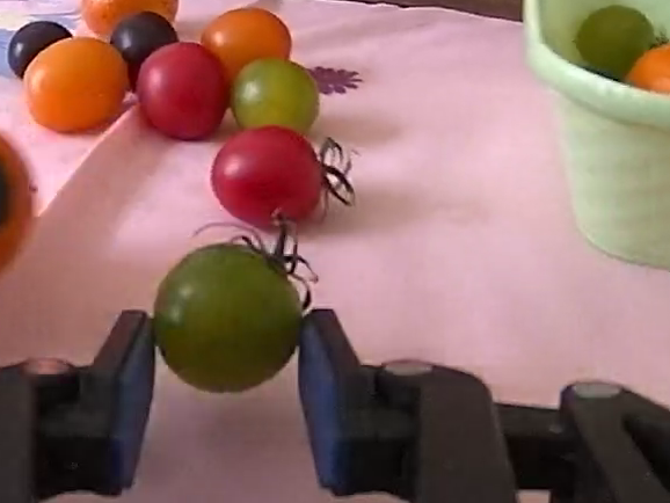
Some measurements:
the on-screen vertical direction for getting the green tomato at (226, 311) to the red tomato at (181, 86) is up
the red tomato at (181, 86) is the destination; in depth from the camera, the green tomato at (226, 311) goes farther
